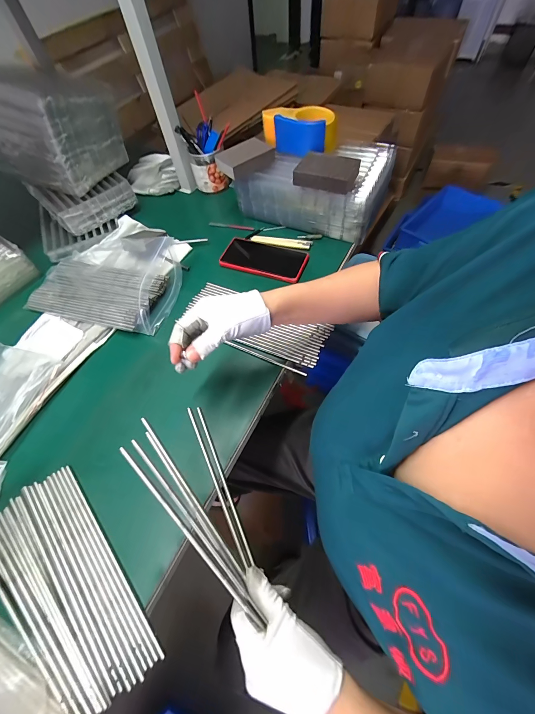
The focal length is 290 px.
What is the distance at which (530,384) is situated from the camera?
16.4cm

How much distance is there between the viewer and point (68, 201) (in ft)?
2.021

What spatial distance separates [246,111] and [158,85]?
2.341 ft

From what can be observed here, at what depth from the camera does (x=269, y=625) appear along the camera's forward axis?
26.5cm

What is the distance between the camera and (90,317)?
0.525 metres

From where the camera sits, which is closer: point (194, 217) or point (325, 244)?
point (325, 244)

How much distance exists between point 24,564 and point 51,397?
0.228 meters

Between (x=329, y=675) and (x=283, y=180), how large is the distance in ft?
2.205

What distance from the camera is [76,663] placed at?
0.296 metres

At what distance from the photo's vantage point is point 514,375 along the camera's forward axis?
167mm

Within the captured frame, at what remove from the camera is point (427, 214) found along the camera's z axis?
1206 mm

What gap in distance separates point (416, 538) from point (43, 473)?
458mm

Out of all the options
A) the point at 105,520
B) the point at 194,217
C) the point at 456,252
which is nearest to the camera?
the point at 456,252

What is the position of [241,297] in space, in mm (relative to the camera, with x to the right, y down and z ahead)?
(-30, -70, 346)

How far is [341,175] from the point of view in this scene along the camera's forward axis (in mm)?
487

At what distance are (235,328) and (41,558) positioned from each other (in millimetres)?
364

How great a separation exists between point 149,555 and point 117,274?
0.482 metres

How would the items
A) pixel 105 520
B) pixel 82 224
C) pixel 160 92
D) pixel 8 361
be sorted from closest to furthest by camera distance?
pixel 105 520
pixel 8 361
pixel 160 92
pixel 82 224

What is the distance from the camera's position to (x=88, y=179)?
24.30 inches

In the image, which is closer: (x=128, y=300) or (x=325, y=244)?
(x=128, y=300)

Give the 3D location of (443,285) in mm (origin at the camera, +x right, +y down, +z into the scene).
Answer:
(140, -57, 233)

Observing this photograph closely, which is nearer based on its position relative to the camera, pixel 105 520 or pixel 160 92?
pixel 105 520

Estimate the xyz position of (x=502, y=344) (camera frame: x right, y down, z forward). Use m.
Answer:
(0.136, -0.007, 0.169)
